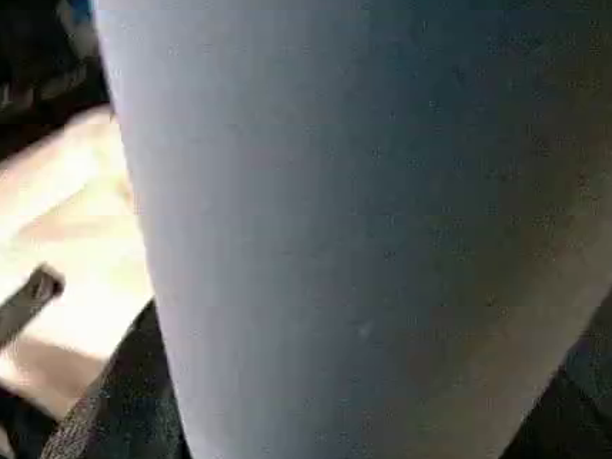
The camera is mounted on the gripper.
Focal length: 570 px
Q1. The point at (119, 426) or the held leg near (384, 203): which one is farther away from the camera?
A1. the point at (119, 426)

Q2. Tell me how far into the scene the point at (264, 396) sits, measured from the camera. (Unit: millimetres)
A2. 57 millimeters

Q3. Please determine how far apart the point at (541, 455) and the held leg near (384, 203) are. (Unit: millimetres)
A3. 46 millimeters

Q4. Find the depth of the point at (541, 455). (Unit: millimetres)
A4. 69 millimeters

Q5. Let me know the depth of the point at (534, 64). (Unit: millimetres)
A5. 38 millimeters

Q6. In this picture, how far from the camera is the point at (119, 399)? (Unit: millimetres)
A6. 71 millimeters

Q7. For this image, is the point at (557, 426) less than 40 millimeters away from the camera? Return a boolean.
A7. false

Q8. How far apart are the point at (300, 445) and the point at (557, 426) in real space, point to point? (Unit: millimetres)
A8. 36 millimeters

